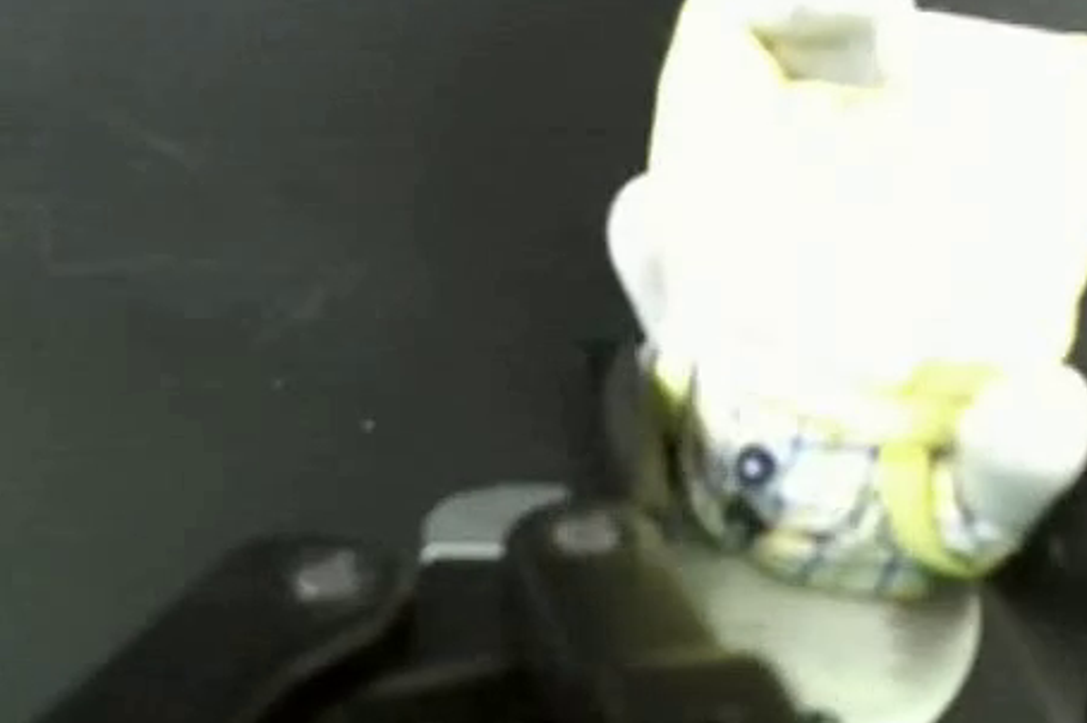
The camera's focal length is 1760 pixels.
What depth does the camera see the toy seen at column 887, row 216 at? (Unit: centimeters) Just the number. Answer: 14.7
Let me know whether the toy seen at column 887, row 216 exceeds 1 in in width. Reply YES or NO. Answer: YES
